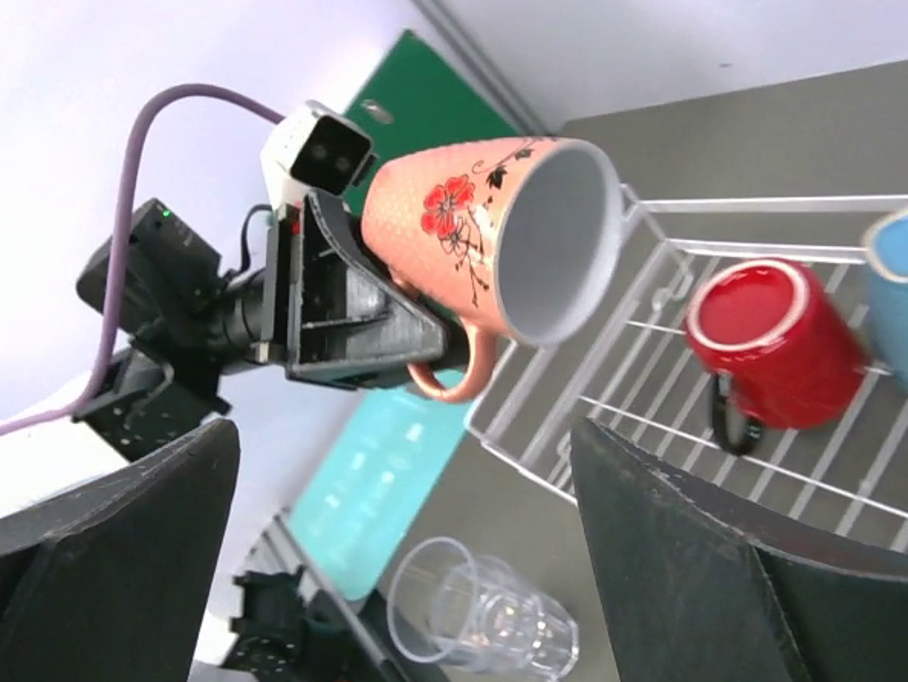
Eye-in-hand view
<question>From the camera's view, to sweep the blue mug at pixel x=885, y=240 away from the gripper, do you sweep to the right?</question>
<answer>yes</answer>
<question>If a perception system reported the red mug at pixel x=763, y=324's side relative to the gripper in the camera view without error, which side would it report, right or left?</question>
<answer>right</answer>
